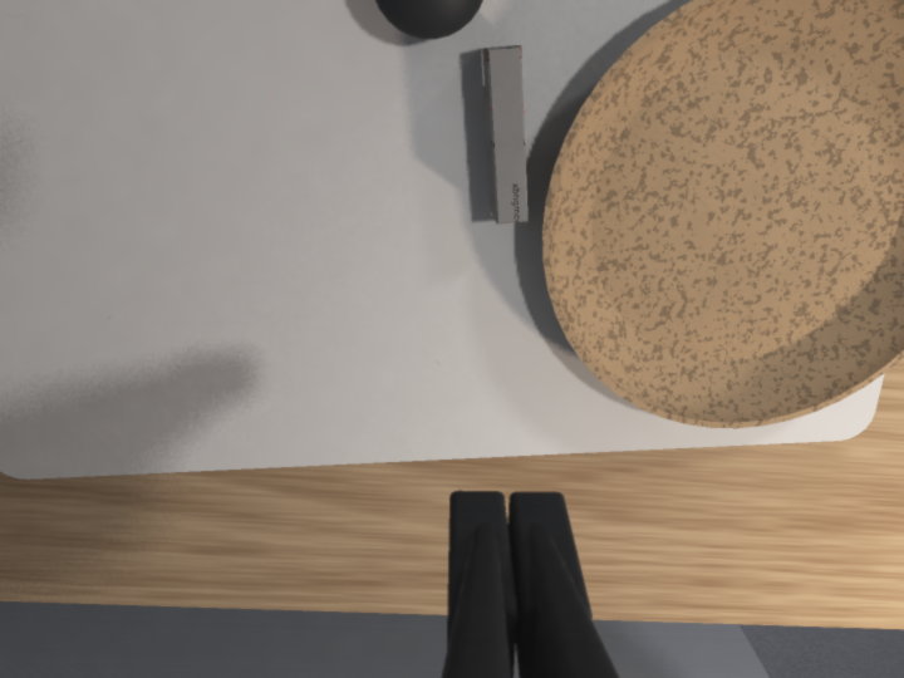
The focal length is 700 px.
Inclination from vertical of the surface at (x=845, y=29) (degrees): 55
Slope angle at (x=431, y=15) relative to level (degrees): 41
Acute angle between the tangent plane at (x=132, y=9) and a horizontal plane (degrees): 0
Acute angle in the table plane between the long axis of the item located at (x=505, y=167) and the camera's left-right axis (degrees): 85
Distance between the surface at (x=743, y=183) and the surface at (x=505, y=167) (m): 0.11
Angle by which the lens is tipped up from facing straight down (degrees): 23
